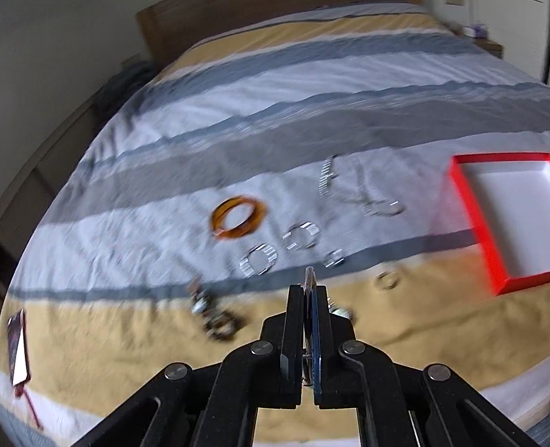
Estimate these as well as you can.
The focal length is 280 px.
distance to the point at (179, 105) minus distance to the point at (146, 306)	51.7 centimeters
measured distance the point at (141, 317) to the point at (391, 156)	43.1 centimeters
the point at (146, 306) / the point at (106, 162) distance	56.2 centimeters
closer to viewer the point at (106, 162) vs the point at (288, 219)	the point at (288, 219)
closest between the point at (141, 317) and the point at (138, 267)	the point at (141, 317)
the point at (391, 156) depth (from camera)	39.3 centimeters
